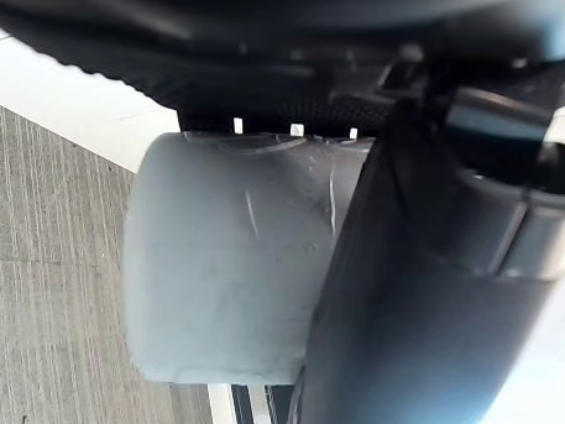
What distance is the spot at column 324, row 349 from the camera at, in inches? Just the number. 2.8
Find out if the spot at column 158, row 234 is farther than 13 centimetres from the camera no
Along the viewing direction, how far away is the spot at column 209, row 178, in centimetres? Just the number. 10.0
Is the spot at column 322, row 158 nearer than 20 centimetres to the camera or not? yes
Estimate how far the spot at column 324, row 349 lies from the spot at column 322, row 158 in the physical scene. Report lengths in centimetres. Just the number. 5.1
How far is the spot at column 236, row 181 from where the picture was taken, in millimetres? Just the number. 100
